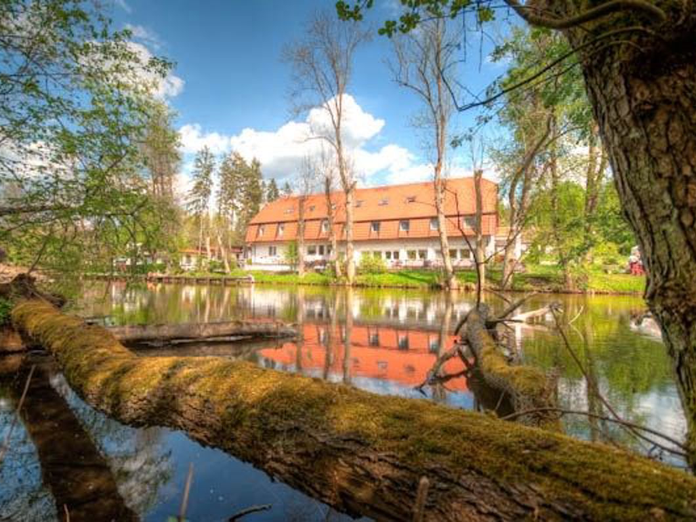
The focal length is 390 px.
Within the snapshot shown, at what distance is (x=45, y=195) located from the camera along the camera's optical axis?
5.20 metres

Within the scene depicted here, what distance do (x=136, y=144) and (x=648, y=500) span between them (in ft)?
23.0

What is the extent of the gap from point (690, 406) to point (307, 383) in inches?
68.3

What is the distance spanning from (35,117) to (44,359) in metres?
3.82

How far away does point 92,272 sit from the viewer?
675 centimetres

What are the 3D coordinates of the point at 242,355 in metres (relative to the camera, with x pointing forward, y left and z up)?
(7.28, 2.01, -1.78)

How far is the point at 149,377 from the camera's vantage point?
2.82 meters

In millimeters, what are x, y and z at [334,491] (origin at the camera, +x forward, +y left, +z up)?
(1789, 66, -1062)

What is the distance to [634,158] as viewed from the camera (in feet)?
5.31

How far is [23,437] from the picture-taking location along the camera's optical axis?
3.34 metres

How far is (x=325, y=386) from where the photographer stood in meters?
2.21

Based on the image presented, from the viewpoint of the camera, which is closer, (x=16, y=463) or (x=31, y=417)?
(x=16, y=463)

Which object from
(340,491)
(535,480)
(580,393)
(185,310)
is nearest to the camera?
(535,480)

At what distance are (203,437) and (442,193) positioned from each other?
26.8 m

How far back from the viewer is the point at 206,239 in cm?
4411

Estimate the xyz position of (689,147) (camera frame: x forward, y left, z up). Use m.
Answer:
(1.46, -1.23, 0.41)

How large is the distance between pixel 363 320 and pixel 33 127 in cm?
900

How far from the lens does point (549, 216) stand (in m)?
12.5

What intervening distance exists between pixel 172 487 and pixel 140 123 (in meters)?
5.51

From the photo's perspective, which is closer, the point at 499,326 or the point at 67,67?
the point at 67,67

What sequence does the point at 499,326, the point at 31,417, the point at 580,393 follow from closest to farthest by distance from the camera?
the point at 31,417
the point at 580,393
the point at 499,326

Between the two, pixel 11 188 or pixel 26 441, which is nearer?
pixel 26 441

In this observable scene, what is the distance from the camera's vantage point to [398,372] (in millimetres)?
6124
